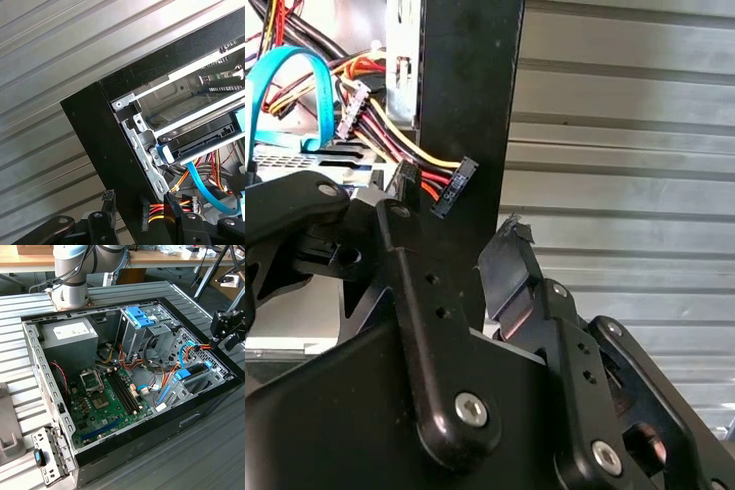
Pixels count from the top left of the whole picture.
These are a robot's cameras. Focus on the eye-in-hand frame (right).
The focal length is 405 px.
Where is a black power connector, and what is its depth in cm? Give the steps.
Location: (457, 186)
Opposite edges: (436, 215), (472, 160)
Apparent size = sqrt((472 - 436)^2 + (215 - 160)^2) = 66 px
Physical size: about 2.5 cm
Depth = focal length * physical size / apparent size = 405 * 2.5 / 66 = 15.3 cm
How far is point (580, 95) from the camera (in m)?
0.324
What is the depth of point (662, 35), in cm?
30.9
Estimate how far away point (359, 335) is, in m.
0.076
